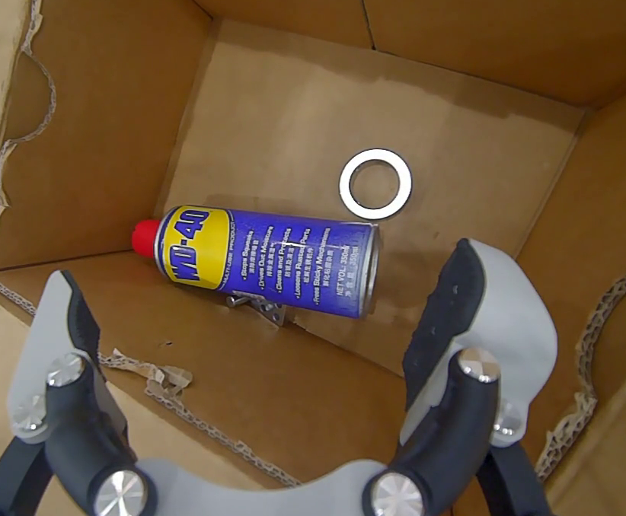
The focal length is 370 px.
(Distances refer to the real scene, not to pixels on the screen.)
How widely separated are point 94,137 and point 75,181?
3.3cm

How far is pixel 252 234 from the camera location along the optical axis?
24.2 centimetres

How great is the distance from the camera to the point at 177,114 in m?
0.299

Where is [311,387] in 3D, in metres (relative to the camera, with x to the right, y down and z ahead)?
(-0.003, 0.081, 0.229)

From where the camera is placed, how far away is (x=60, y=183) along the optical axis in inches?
8.79

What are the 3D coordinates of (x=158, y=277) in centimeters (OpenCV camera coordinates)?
(-13.0, 1.7, 28.9)

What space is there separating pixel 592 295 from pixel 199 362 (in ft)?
0.629

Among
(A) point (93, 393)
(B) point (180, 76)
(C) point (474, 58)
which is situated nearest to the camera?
(A) point (93, 393)

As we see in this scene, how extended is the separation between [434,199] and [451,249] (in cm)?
3.8

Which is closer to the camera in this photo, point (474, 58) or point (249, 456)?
point (249, 456)

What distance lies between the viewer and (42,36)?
0.176 metres

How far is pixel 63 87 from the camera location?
0.199 m

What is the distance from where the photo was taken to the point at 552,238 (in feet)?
0.700

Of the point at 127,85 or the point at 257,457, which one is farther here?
the point at 127,85

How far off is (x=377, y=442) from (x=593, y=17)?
21.9cm

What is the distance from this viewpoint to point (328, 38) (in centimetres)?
26.4

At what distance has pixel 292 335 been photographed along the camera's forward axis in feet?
0.947

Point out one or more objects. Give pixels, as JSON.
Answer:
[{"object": "flat metal ring", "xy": [375, 183]}, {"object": "small metal bracket", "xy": [259, 307]}]
